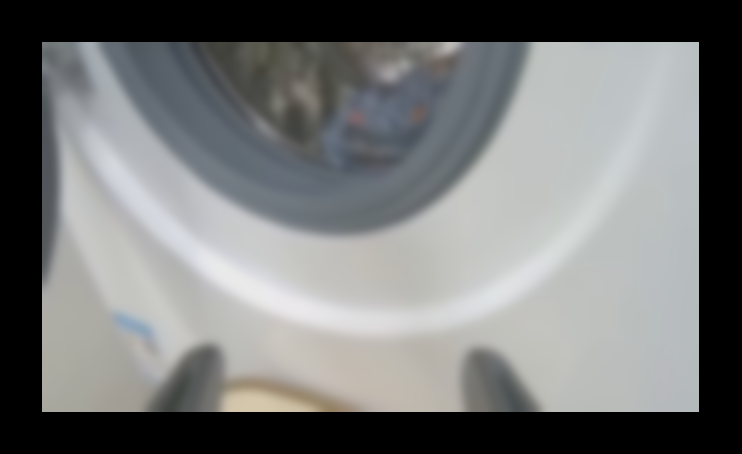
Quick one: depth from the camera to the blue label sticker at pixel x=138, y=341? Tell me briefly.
It's about 63.8 centimetres away.

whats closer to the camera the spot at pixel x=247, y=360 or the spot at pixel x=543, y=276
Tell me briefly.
The spot at pixel x=543, y=276 is nearer the lens.

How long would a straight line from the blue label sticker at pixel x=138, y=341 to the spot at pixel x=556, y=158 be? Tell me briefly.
~50.5 centimetres

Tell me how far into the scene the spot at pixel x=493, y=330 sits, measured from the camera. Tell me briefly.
The camera is 36.3 centimetres from the spot at pixel x=493, y=330.

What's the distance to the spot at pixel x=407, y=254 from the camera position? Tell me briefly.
Close to 39.5 centimetres.

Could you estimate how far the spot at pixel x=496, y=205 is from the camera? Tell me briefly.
34.2 centimetres from the camera.

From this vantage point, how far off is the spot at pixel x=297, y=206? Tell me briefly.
Depth: 42.4 centimetres.

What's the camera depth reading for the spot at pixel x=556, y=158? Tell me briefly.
About 30.9 centimetres.

